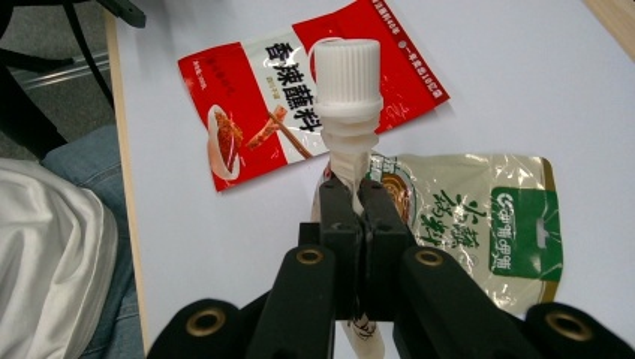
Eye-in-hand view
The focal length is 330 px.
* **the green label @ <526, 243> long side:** 7 centimeters.
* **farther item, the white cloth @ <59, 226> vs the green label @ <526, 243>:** The white cloth.
